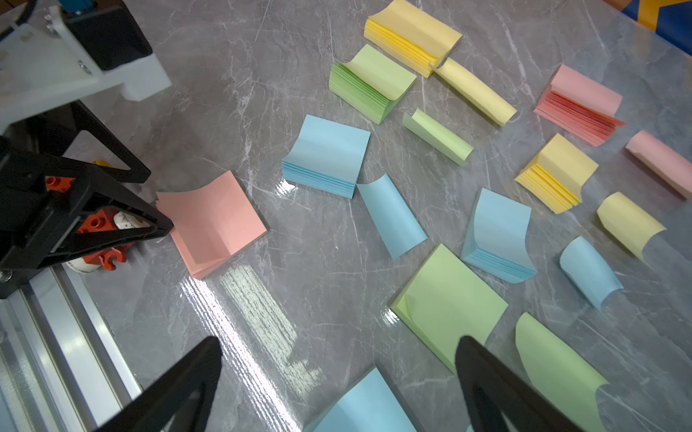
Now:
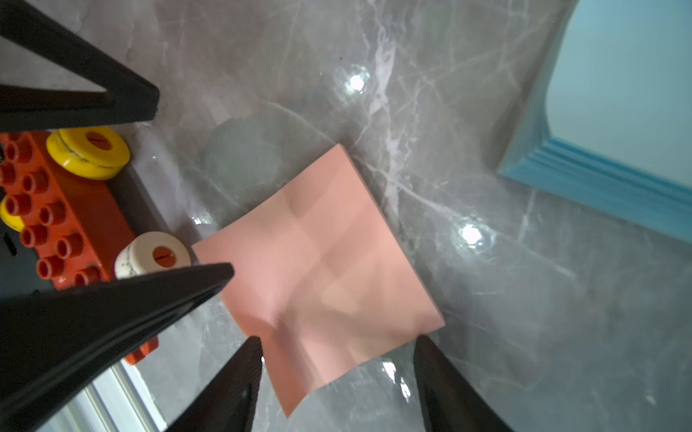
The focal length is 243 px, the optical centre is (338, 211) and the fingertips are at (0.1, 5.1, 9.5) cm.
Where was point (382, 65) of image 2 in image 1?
[247, 146]
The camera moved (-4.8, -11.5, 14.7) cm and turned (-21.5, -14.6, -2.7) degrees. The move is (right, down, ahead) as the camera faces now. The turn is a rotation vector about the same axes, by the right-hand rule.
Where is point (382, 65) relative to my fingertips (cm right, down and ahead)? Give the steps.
Match in image 1: (247, 146)
Lens distortion: small
Without the rotation = (247, 146) rotated by (21.5, 14.6, 2.7) degrees = (309, 36)
Shift in x = 309 - 382 = -73 px
Pixels from centre = 309 - 338 = -29 px
Depth = (focal length · move right - pixels from centre · move ahead) / shift = (243 · (-4.8) - (-29) · 14.7) / (-73) = (-1166.4 - (-426.3)) / (-73) = -740.1 / (-73) = 10.1 cm
Right of the camera ≈ 1.8 cm
Down from the camera ≈ -5.6 cm
Offset = (right, down, depth) - fingertips = (1.8, -5.6, 10.1) - (0.1, 5.1, 9.5) = (1.7, -10.7, 0.6) cm
Would the fingertips close on that exact spot? no
